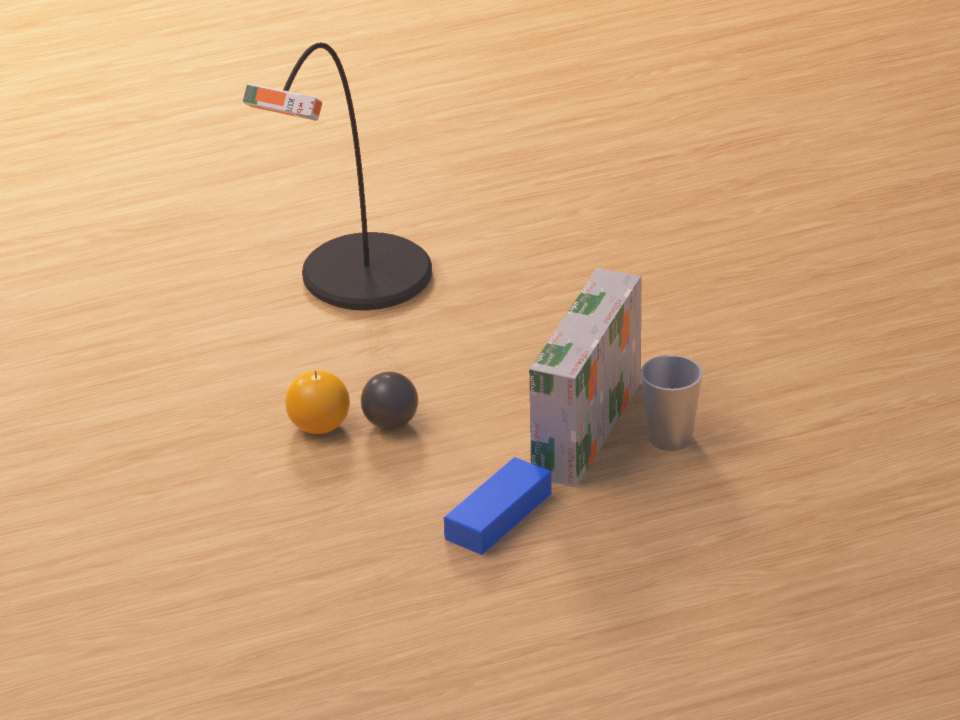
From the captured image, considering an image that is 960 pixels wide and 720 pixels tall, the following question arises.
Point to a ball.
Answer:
(389,400)

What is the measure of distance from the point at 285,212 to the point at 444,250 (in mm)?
236

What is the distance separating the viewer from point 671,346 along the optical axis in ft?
13.294

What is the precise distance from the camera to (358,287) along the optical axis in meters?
4.145

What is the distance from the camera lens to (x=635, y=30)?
4721mm

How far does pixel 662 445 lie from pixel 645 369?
95mm

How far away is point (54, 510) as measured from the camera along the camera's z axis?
149.68 inches

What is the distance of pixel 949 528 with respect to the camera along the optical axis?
3736mm

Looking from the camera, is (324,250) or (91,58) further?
(91,58)

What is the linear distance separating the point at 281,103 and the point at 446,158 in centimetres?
63.5

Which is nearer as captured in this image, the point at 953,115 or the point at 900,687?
the point at 900,687

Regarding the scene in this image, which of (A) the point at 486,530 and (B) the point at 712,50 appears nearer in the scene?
(A) the point at 486,530

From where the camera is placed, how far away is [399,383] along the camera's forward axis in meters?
3.884

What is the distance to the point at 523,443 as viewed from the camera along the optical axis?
12.764 ft

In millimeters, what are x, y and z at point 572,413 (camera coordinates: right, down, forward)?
(107, 62, 3756)

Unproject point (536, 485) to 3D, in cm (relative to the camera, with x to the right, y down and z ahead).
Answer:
(6.6, 14.6, 376.7)

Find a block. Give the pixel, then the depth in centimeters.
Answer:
(497, 505), 373.3 centimeters

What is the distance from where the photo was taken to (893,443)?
3874 mm

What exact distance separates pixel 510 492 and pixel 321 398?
27.5 cm
